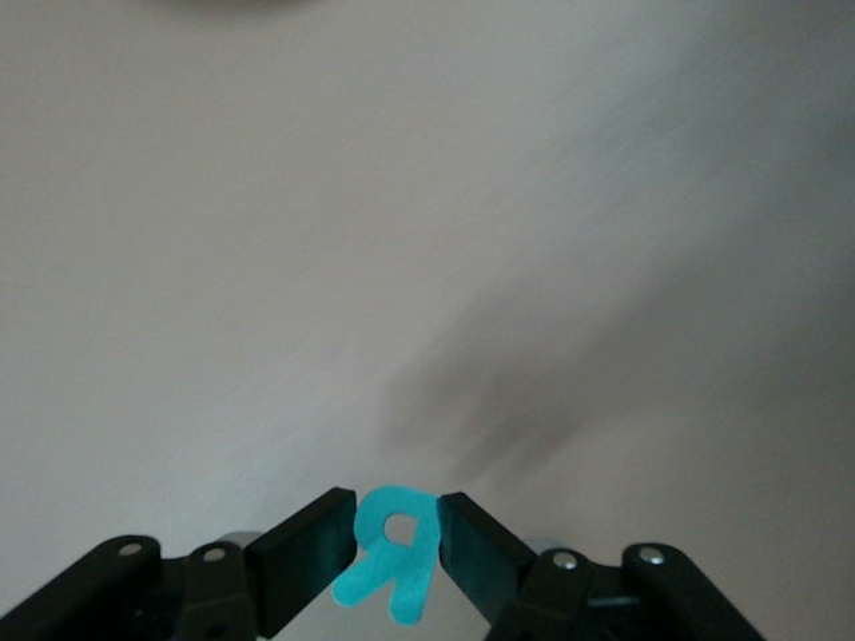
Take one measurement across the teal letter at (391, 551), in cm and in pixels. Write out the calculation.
Real span ≈ 2.2 cm
Endpoints: (357, 540), (434, 565)
Span in pixels = sqrt((434 - 357)^2 + (565 - 540)^2) = 81 px
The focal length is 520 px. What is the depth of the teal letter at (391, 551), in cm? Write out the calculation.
Distance from the camera = focal length * real span / span in pixels = 520 * 2.2 / 81 = 14.1 cm
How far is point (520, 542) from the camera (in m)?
0.12
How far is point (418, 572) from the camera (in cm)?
13.6
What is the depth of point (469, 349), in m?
0.20
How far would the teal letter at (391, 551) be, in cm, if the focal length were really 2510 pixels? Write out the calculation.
Distance from the camera = focal length * real span / span in pixels = 2510 * 2.2 / 81 = 68.2 cm
